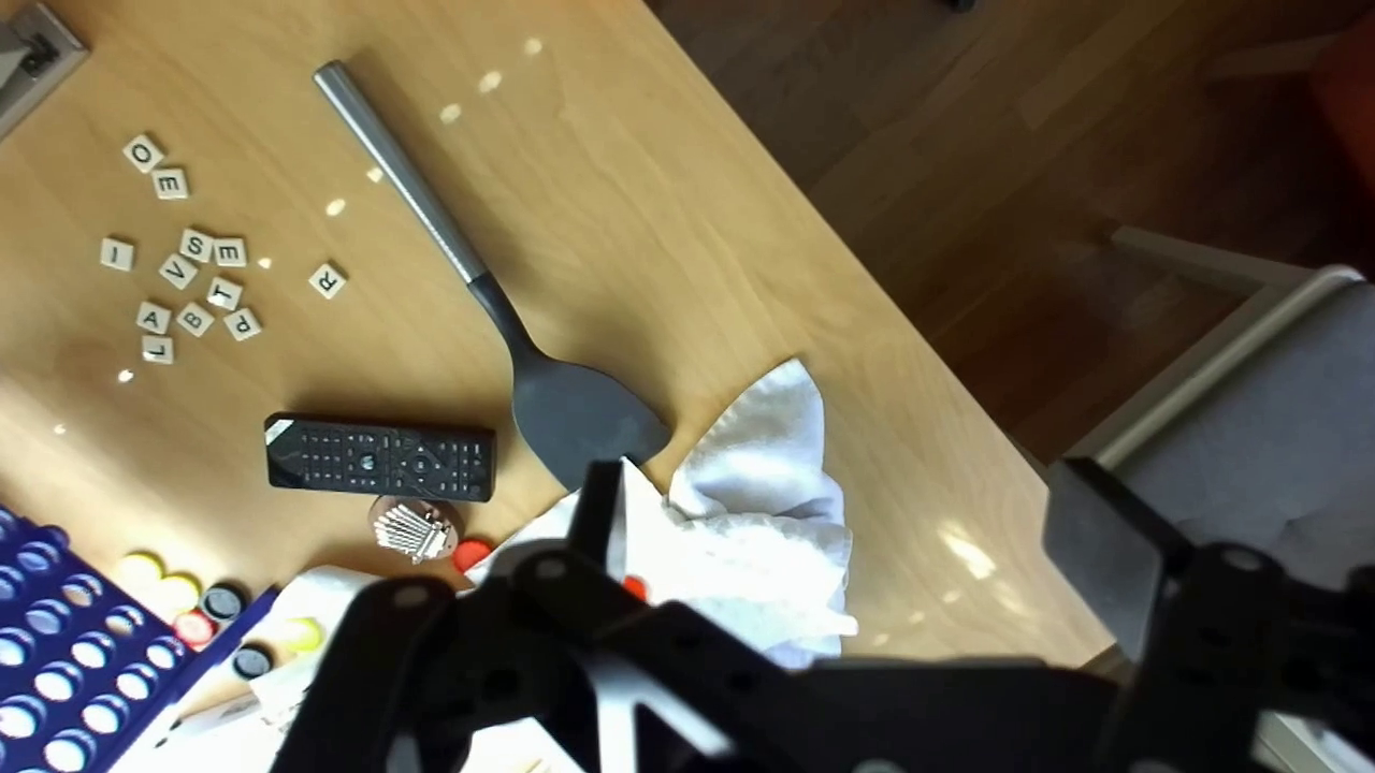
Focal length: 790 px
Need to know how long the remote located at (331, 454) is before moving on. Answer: Approximately 16 centimeters.
